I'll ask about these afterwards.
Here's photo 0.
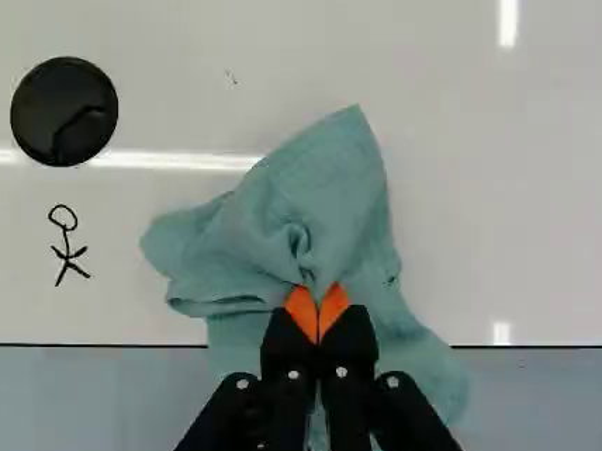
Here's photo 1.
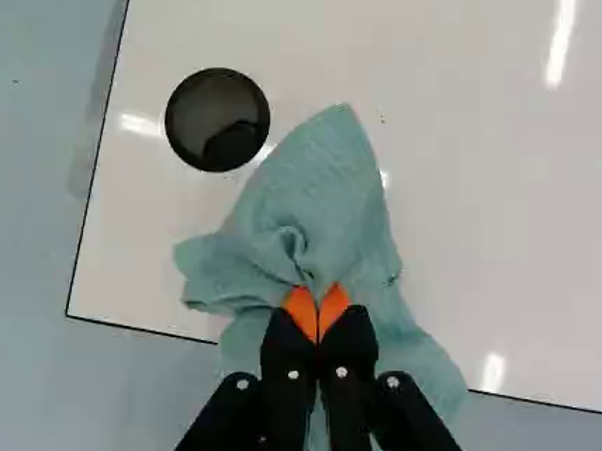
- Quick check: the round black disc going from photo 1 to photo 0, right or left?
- left
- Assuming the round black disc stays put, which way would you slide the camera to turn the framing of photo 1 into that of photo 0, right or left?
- right
